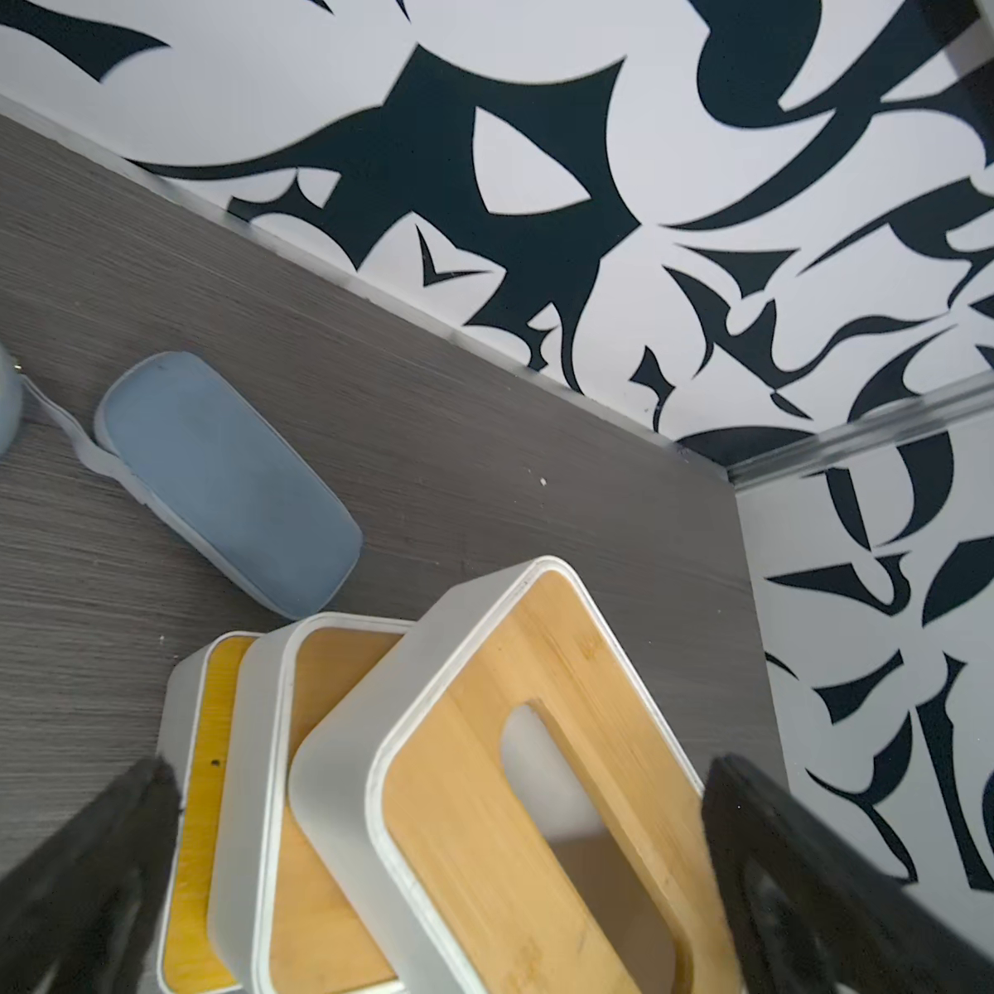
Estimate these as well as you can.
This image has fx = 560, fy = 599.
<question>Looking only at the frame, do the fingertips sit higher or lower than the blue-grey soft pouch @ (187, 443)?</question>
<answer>Lower</answer>
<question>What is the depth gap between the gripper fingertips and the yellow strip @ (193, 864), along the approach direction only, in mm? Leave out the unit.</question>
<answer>72</answer>
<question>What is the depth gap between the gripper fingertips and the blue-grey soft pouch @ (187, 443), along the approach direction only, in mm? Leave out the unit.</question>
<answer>239</answer>
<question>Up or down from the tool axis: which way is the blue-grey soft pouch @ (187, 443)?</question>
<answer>down</answer>
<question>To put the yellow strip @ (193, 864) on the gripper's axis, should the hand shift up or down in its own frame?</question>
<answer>down</answer>
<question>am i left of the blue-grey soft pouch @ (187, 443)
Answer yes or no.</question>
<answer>No</answer>
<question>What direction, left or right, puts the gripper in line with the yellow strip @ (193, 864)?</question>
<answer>left</answer>
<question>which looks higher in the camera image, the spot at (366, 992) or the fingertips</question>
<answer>The fingertips</answer>
